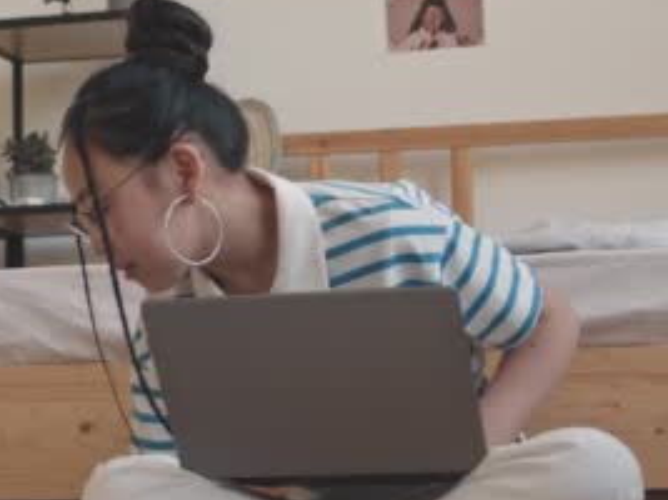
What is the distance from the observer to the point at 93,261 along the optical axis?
2859mm

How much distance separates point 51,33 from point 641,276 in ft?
5.37

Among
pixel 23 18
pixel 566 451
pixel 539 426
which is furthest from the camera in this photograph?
pixel 23 18

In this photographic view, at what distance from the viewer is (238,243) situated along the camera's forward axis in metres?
1.64

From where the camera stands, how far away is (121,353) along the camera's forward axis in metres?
2.32

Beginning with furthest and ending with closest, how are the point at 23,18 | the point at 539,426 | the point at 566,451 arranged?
1. the point at 23,18
2. the point at 539,426
3. the point at 566,451

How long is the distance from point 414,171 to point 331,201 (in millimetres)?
2039

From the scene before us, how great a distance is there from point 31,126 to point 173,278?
222 cm

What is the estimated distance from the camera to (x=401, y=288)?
149 cm

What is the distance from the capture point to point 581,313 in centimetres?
221

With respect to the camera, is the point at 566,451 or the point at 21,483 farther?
the point at 21,483

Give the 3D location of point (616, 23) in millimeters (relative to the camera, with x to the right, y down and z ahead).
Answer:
(503, -403, 3612)

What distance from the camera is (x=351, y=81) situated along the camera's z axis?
3681 mm

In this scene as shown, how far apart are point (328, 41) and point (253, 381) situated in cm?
219

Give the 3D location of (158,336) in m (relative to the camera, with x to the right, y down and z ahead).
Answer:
(-0.14, 0.07, 1.58)

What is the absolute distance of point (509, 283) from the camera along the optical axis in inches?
65.5

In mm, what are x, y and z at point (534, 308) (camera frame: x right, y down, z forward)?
(166, 49, 1677)

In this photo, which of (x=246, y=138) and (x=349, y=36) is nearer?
(x=246, y=138)

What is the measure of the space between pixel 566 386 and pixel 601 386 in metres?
0.04

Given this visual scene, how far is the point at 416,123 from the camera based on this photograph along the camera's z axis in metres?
3.65

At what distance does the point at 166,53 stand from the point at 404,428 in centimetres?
36

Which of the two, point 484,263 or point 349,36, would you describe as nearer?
point 484,263

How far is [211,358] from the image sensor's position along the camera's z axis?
5.15 ft
